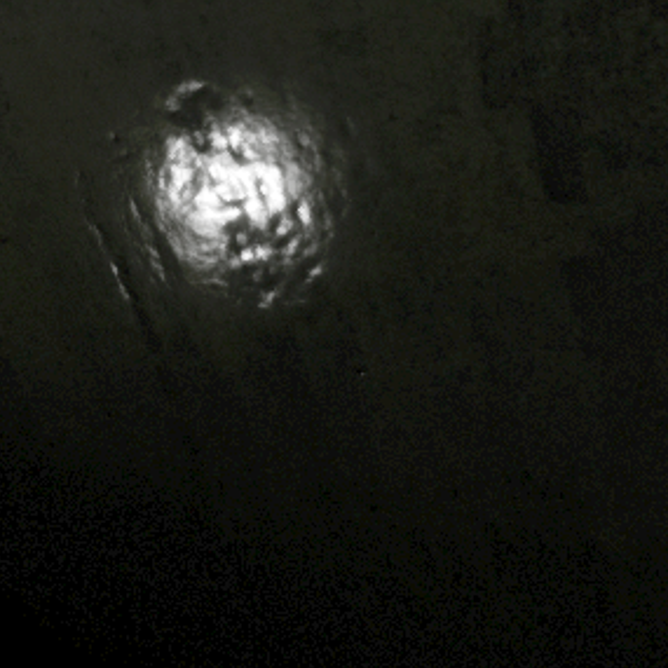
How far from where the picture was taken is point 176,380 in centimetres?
93

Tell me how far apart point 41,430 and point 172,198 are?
473mm

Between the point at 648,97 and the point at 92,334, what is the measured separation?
66 centimetres

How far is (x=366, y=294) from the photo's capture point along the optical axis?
0.79 m

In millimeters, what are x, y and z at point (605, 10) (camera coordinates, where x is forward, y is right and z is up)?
(594, 205, 250)

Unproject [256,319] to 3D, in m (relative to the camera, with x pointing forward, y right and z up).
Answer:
(0.85, -0.09, 0.02)

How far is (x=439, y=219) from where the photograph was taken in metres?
0.72

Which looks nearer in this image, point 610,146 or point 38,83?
point 610,146

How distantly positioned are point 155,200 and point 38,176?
0.15 metres

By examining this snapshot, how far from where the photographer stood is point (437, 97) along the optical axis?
0.66 metres

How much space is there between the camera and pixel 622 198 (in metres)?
0.67

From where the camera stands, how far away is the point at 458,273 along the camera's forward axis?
75 cm

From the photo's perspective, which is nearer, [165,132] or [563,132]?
[563,132]

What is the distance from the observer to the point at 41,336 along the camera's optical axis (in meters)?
0.96

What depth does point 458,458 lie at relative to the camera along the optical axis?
2.86 feet

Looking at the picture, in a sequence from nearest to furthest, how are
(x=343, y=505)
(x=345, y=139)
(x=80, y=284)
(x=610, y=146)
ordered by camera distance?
1. (x=610, y=146)
2. (x=345, y=139)
3. (x=80, y=284)
4. (x=343, y=505)

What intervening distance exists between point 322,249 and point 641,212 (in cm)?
29

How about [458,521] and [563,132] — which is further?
[458,521]

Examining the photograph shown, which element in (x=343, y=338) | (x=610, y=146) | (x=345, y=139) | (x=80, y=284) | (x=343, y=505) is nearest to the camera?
(x=610, y=146)

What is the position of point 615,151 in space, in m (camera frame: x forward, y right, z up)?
(0.65, 0.23, 0.15)

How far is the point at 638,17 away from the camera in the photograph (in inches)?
23.3

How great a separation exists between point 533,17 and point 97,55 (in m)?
0.41

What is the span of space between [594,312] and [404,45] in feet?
0.99
